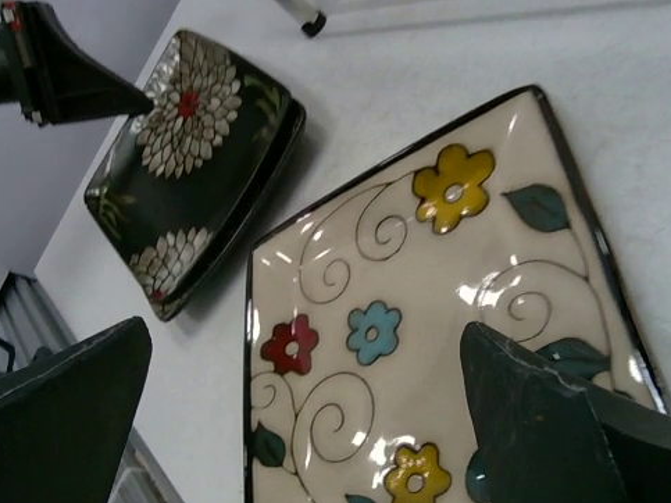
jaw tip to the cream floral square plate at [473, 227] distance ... 6 inches
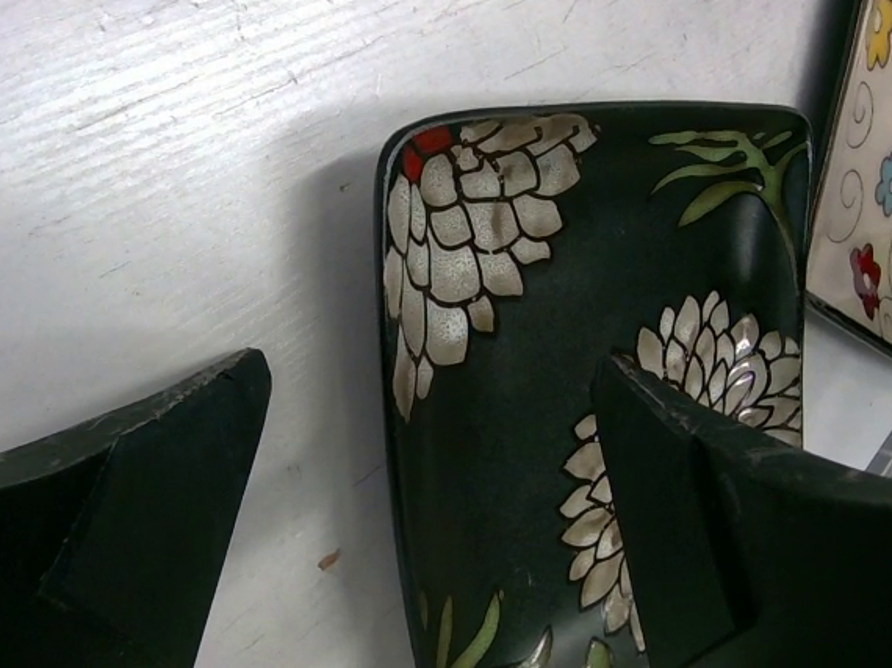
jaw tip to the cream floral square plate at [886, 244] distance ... 12 inches
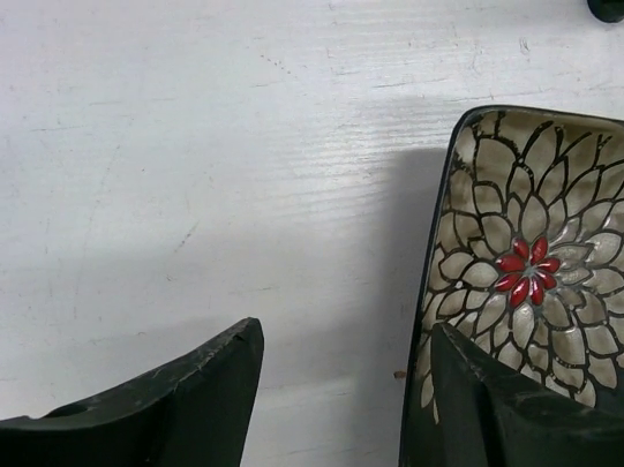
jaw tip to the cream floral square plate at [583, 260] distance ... 4 inches
